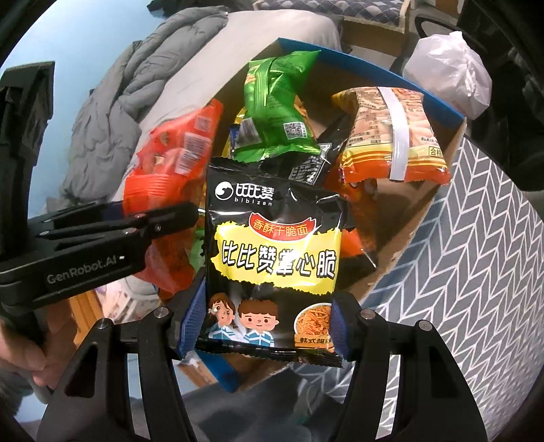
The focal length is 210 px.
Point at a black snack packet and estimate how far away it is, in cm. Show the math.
Location: (274, 232)
Opposite edges: (206, 256), (338, 267)
Span in pixels = √((338 − 206)² + (267 − 256)²) = 132 px
True span ≈ 6.3 cm
Depth = focal length × true span ÷ span in pixels = 210 × 6.3 ÷ 132 = 10.0 cm
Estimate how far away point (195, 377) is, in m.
0.984
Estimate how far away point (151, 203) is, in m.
0.117
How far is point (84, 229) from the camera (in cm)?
7.4
